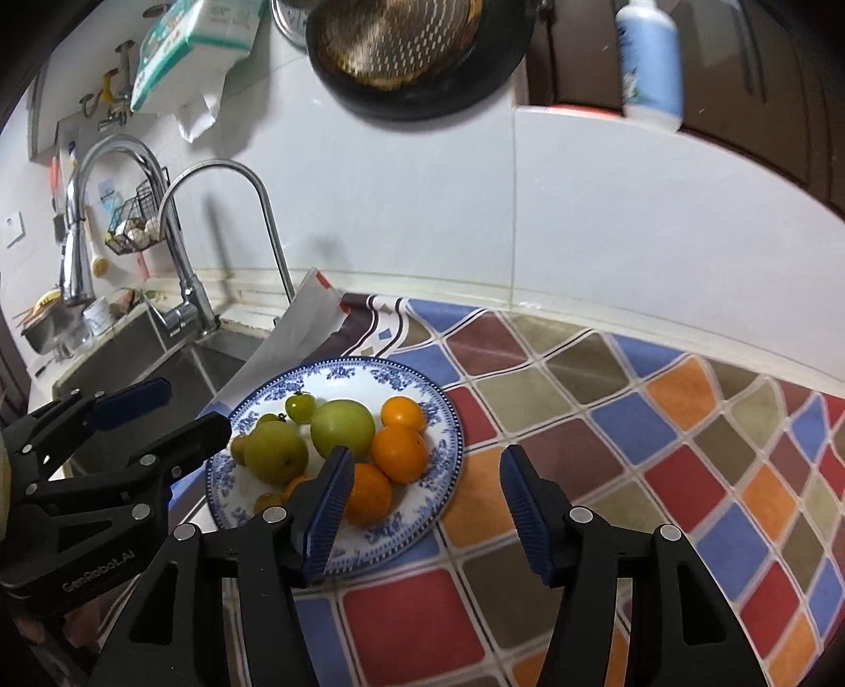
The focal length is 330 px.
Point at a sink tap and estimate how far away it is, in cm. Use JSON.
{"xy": [204, 321], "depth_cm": 46.2}
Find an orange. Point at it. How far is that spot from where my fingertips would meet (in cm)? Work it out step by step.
Where the fingertips would meet: pixel (429, 454), depth: about 12.9 cm
Orange: pixel (400, 454), depth: about 20.5 cm
Ahead = object depth - fingertip depth = 20.5 - 12.9 = 7.6 cm
Right of the fingertips: about -1.8 cm
Down from the fingertips: about 2.2 cm
Straight-line distance = sqrt(ahead^2 + right^2 + down^2) = sqrt(7.6^2 + (-1.8)^2 + 2.2^2) = 8.1 cm
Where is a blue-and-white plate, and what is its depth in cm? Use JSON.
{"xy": [365, 380], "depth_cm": 30.5}
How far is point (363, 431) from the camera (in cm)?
22.1
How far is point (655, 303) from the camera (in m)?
0.258
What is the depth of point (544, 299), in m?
0.313
